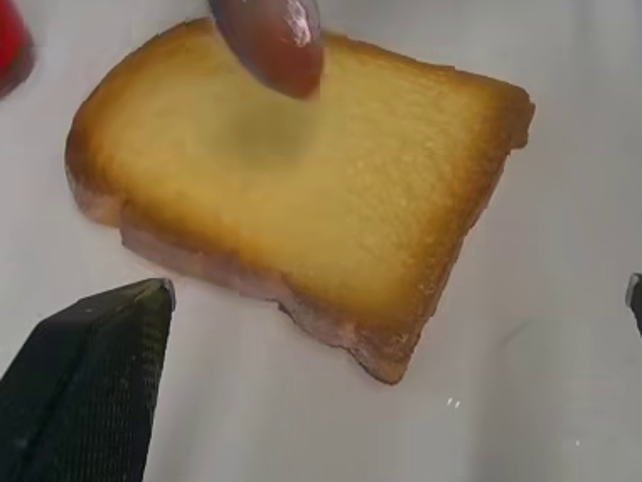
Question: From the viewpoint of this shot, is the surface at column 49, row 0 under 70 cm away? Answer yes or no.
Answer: yes

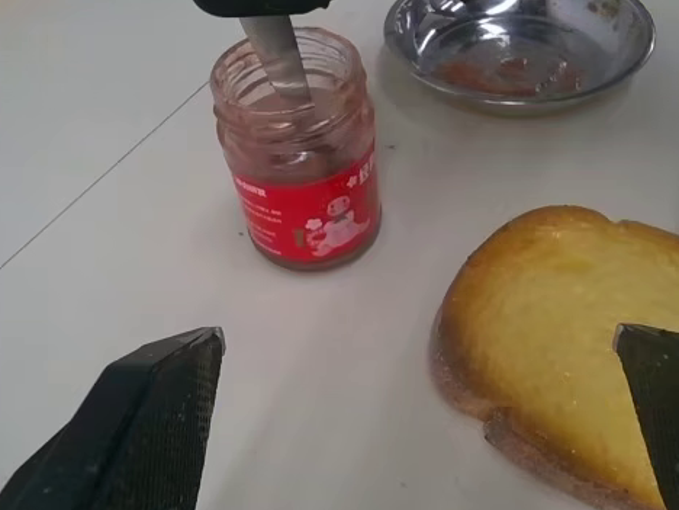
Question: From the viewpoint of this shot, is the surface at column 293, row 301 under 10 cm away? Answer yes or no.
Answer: no

